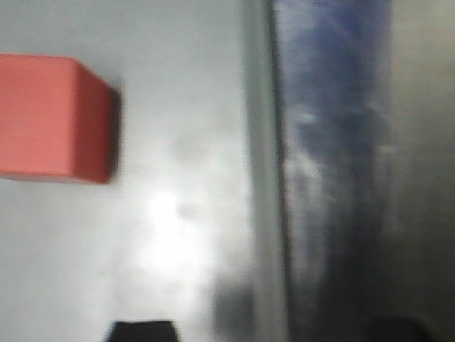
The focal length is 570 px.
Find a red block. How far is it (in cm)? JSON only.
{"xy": [36, 115], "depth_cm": 16.9}
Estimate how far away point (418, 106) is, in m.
0.199
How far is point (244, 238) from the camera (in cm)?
19.9
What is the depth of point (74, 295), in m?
0.201
